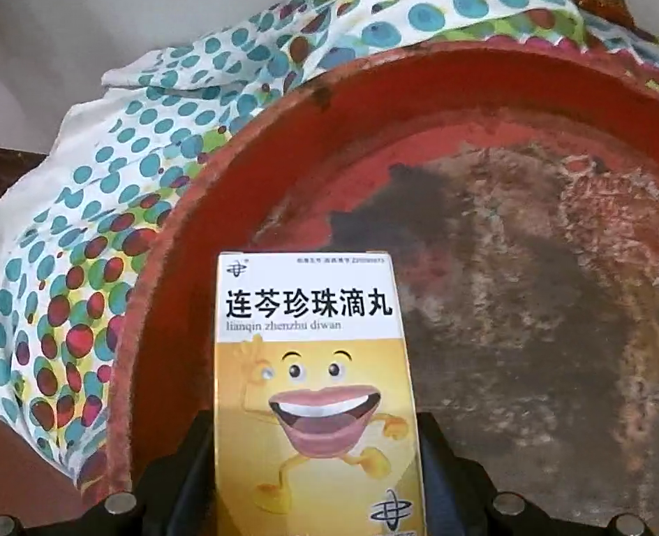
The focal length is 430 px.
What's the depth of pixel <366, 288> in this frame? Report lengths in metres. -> 0.116
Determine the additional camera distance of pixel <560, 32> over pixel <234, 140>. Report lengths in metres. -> 0.069
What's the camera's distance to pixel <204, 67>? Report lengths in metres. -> 0.435
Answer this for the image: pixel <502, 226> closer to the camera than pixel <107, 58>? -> Yes.
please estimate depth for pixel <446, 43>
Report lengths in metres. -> 0.178
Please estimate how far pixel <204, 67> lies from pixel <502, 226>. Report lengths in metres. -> 0.399
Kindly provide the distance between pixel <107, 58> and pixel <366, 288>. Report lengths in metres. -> 0.683
